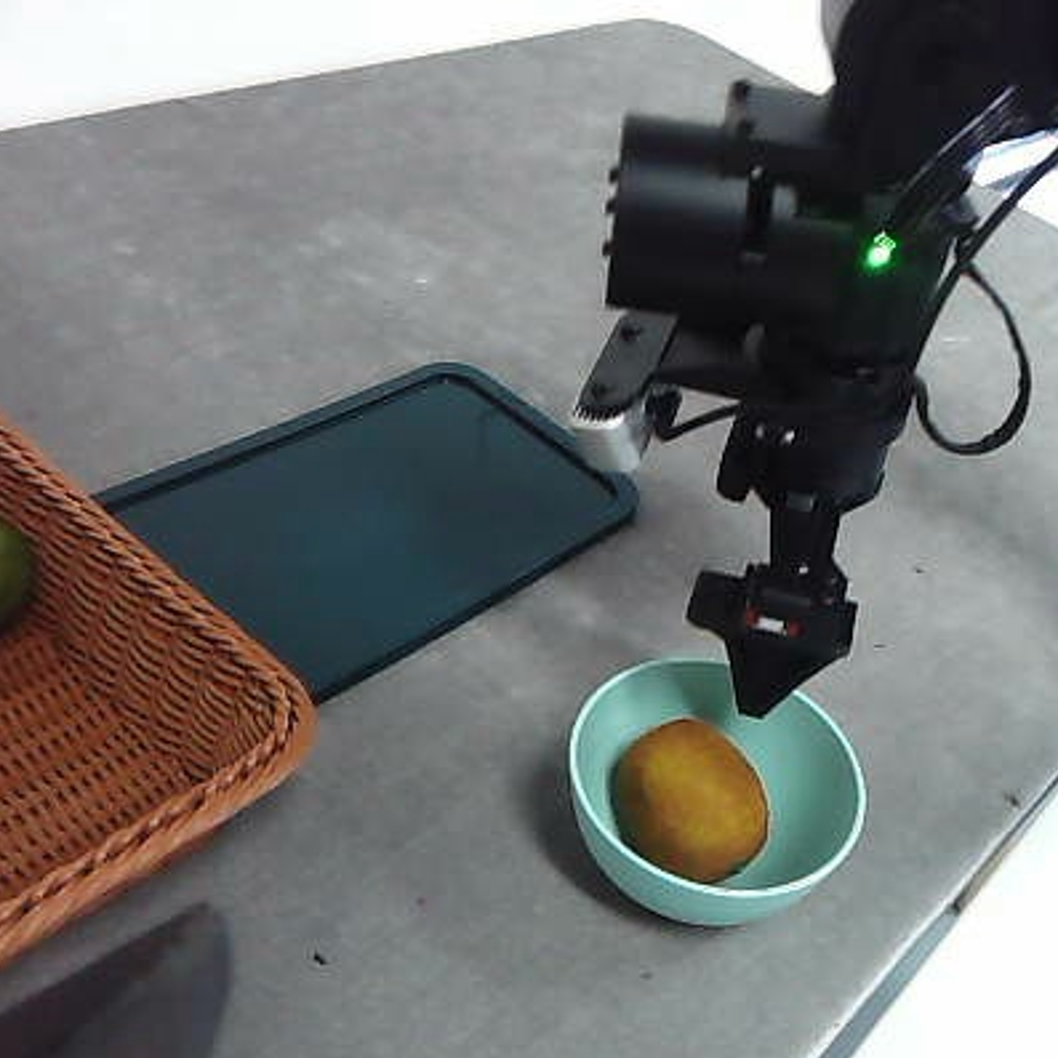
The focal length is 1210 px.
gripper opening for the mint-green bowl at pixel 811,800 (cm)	11.9
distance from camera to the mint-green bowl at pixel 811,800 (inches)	19.9
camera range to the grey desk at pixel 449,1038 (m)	0.434
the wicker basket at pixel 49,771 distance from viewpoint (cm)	46.5
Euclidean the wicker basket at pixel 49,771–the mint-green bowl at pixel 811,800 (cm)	29.9
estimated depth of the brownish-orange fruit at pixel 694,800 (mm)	479
